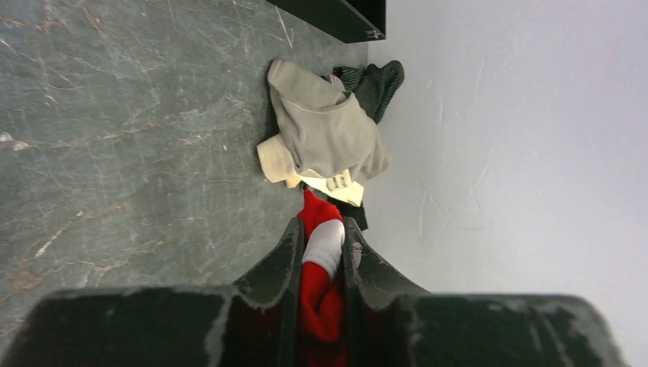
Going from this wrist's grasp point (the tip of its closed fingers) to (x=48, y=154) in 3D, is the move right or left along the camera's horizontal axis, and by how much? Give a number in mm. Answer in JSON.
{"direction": "left", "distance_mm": 158}

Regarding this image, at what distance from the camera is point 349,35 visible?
0.54m

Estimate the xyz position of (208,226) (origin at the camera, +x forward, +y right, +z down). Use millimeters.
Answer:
(308, -113, 39)

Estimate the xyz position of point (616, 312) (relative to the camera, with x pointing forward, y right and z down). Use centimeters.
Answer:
(62.2, 54.6, 24.3)

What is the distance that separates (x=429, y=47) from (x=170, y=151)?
652mm

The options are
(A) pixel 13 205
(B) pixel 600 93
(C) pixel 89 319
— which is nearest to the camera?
(C) pixel 89 319

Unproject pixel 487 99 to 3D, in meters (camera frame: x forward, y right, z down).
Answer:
(0.695, 0.336, -0.179)

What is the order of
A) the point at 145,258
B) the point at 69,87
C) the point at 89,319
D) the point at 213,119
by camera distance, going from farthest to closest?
the point at 213,119
the point at 145,258
the point at 69,87
the point at 89,319

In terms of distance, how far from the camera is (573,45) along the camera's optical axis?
63.7cm

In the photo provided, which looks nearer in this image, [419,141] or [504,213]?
[504,213]

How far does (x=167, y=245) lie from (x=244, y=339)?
254mm

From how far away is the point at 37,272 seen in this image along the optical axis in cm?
18.4

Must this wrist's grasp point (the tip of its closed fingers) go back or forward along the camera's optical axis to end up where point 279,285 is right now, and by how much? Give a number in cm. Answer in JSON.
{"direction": "back", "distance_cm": 7.2}

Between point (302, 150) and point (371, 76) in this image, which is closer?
point (302, 150)

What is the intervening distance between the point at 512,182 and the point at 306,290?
700mm

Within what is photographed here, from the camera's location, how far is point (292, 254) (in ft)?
0.33

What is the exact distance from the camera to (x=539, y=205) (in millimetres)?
665

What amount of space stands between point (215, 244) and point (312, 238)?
22.6 cm

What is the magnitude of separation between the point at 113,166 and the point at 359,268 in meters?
0.21

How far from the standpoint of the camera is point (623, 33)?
60.8 centimetres

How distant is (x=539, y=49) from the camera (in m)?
0.66

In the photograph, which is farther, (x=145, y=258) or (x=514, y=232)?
(x=514, y=232)

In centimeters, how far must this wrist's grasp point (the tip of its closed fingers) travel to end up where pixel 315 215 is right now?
0.8

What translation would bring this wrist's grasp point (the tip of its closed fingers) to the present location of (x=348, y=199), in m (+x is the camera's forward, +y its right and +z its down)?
(0.391, 0.033, 0.007)

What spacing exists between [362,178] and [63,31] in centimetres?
43.3

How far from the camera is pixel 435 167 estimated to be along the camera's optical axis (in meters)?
0.74

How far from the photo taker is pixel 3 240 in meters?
0.17
